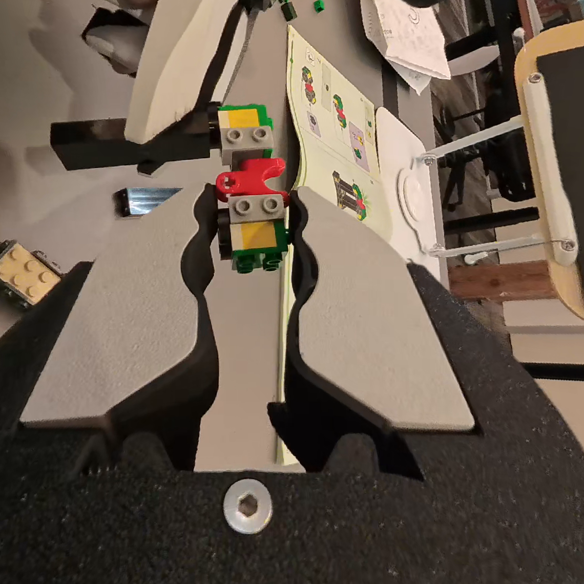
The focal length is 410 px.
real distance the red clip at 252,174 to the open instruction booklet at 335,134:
0.332 m
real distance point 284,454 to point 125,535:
0.280 m
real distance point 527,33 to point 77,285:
2.126 m
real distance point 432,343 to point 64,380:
0.064 m
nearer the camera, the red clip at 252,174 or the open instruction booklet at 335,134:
the red clip
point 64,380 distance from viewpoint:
0.068 m
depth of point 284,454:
0.318 m
